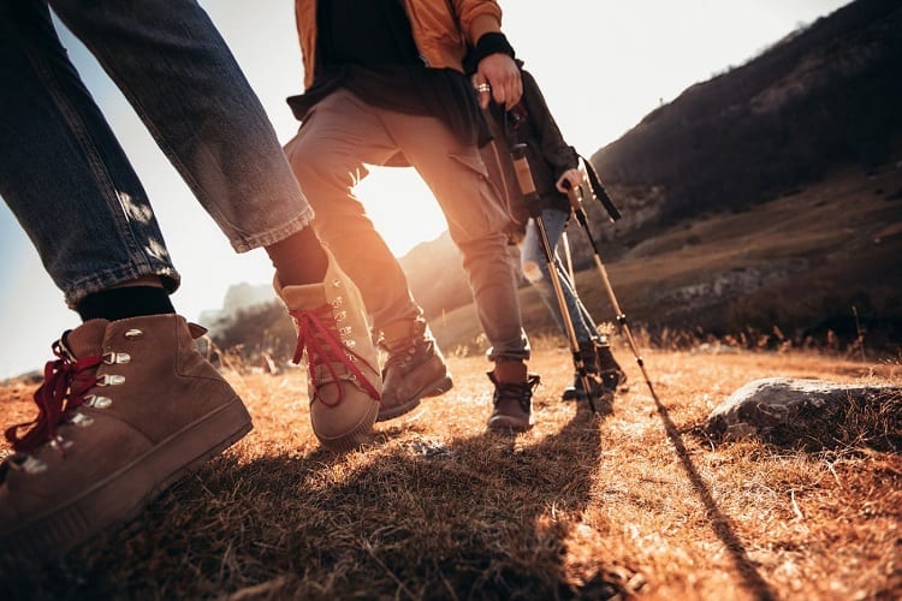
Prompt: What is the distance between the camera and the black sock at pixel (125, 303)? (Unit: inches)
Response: 19.6 inches

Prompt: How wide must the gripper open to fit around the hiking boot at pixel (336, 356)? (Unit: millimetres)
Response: 96 millimetres

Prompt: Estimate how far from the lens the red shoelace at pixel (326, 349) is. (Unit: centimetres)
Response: 60.1 centimetres

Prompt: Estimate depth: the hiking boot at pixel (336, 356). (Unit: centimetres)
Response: 59.7 centimetres

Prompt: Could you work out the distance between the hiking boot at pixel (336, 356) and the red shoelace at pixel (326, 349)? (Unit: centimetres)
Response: 1.5 centimetres

